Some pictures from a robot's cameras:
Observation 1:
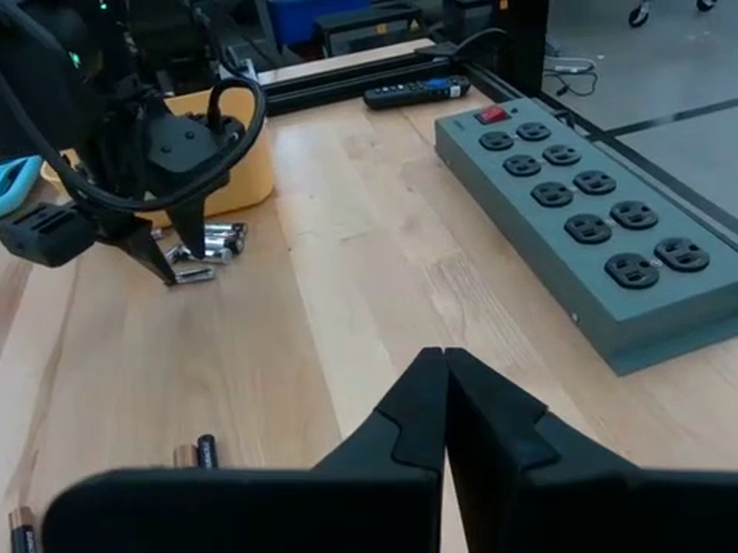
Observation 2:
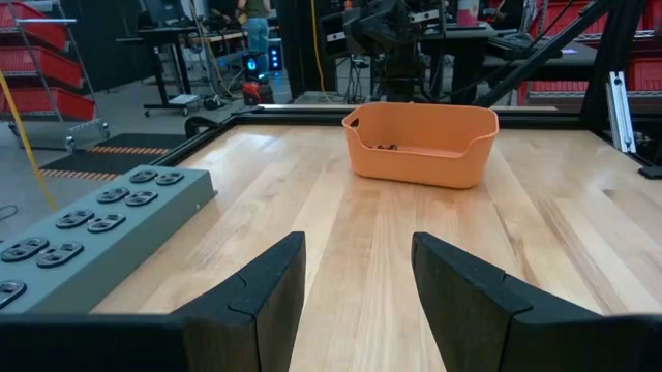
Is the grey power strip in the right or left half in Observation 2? left
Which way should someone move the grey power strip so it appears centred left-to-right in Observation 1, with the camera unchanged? left
